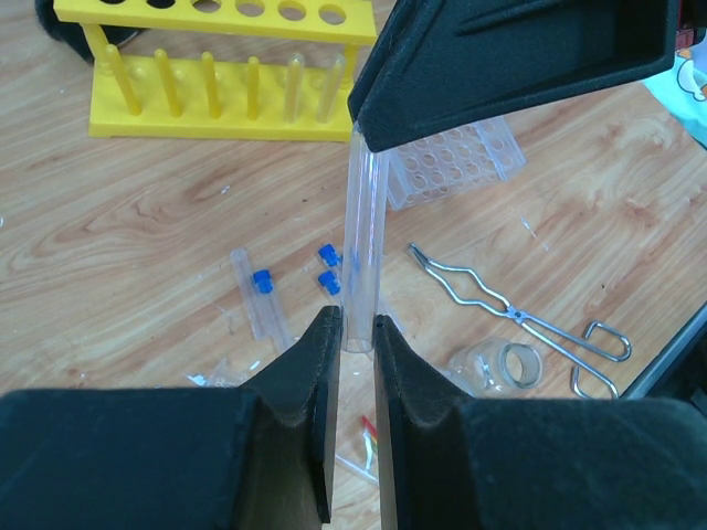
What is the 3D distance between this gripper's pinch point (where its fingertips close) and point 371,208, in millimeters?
40

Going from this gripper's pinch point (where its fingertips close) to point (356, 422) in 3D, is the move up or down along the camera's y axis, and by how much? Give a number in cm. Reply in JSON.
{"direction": "down", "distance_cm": 10.0}

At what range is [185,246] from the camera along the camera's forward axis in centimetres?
34.8

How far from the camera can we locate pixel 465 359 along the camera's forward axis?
1.197 feet

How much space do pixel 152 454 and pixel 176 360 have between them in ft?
1.043

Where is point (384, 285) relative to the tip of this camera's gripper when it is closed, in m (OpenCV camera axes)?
(0.022, -0.004, 0.227)

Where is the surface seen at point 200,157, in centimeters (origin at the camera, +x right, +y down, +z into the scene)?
(-14.0, -9.8, 37.6)

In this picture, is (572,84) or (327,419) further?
(572,84)

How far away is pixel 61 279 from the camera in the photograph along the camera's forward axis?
12.57 inches

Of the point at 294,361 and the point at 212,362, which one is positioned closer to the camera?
the point at 294,361

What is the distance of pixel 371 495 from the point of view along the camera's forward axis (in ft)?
1.046

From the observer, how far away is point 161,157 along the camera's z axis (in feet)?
1.208

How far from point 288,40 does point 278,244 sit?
0.226 metres

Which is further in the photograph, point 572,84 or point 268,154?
point 268,154

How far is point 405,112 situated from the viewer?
4.53 inches

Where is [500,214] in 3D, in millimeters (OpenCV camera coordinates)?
(140, -54, 428)

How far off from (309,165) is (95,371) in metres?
0.240

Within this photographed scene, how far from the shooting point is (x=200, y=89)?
1.250ft

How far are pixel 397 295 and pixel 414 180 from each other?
102mm

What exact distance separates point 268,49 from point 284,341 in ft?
0.965

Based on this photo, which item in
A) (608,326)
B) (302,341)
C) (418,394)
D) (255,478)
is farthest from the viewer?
(608,326)

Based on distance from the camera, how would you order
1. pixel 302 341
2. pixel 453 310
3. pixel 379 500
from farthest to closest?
pixel 453 310 → pixel 379 500 → pixel 302 341

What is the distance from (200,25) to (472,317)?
1.047 feet

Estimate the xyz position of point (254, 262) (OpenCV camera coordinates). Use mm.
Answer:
(-87, -5, 357)

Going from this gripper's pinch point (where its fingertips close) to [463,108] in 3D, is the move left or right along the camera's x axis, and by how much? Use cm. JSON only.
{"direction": "right", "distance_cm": 2.9}

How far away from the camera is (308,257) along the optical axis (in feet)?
1.210

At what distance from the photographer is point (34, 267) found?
31.8 cm
